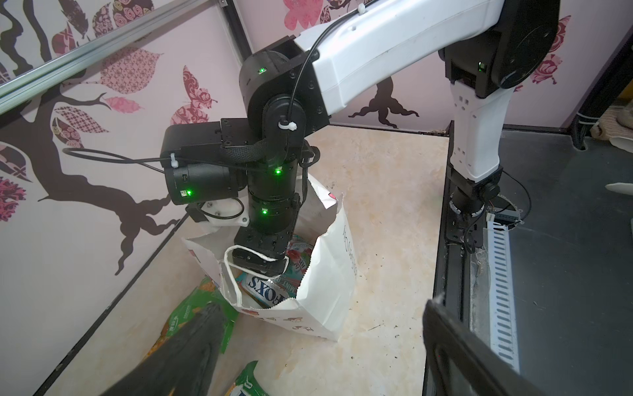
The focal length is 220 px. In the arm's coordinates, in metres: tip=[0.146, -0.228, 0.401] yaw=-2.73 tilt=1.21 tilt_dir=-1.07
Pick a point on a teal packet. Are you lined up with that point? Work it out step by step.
Teal packet: at (270, 287)
Where the gripper would land if lowered vertically: (368, 379)
Offset right in the picture ≈ -0.162 m
Offset up in the picture ≈ 0.130 m
Picture right, in the arm's axes = (cos(yaw), sin(yaw)) = (cos(-2.73), sin(-2.73)) = (-0.916, -0.400)
Picture up, in the arm's axes = (-sin(yaw), cos(yaw)) = (0.400, -0.916)
Move = offset right × picture right + offset up × picture up = -0.162 × (-0.916, -0.400) + 0.130 × (0.400, -0.916) = (0.200, -0.054) m
Target = tip + move = (0.146, -0.228) + (0.200, -0.054) = (0.346, -0.282) m
Distance to move = √(0.200² + (-0.054)²) = 0.207 m
Lined up (within 0.02 m)? 0.207 ≥ 0.02, so no
